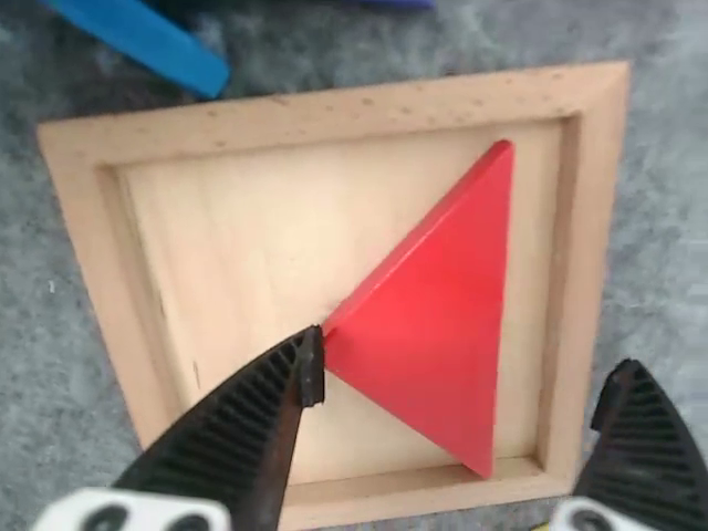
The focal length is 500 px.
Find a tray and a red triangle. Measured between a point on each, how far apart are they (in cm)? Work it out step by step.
Tray: at (83, 221), depth ≈ 10.8 cm
Red triangle: at (437, 321), depth ≈ 12.0 cm
Offset in the image plane ≈ 8.1 cm
Depth offset = 12.0 - 10.8 = 1.2 cm
Total distance = √(offset in the image plane² + depth offset²) = √(8.1² + 1.2²) = 8.2 cm
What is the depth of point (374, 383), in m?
0.125
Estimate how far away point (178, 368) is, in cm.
13.0
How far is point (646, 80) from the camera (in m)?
0.113
